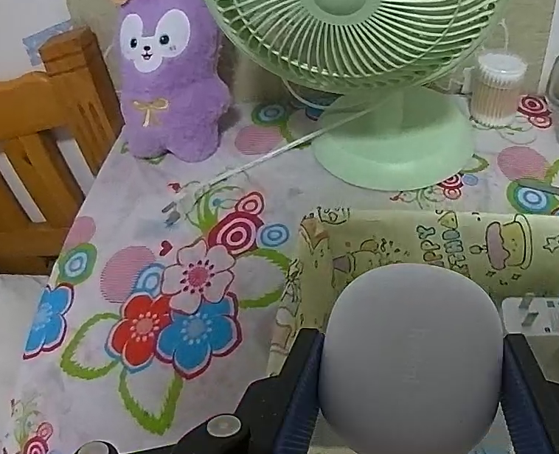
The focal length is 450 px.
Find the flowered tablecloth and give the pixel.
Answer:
(145, 269)

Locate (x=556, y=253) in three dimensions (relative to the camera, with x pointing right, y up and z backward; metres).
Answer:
(0.180, -0.018, -0.257)

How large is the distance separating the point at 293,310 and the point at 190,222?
22.6 cm

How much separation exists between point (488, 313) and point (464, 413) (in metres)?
0.027

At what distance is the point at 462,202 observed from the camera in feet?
1.301

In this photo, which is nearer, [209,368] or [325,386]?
[325,386]

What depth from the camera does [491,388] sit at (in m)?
0.098

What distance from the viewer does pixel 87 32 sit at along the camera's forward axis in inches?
19.52

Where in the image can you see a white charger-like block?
(540, 317)

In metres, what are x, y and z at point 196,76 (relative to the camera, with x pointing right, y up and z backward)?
(-0.093, 0.154, -0.455)

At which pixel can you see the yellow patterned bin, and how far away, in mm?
(462, 236), 269 mm

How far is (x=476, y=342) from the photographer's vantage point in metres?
0.102

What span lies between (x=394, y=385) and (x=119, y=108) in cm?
57.9

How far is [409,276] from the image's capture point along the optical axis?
0.376ft

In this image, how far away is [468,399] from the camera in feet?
0.320

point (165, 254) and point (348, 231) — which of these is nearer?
point (348, 231)

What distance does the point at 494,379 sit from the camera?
9.9 cm

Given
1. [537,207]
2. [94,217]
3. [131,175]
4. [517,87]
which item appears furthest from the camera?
[131,175]

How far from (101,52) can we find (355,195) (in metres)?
0.387

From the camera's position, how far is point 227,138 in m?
0.526
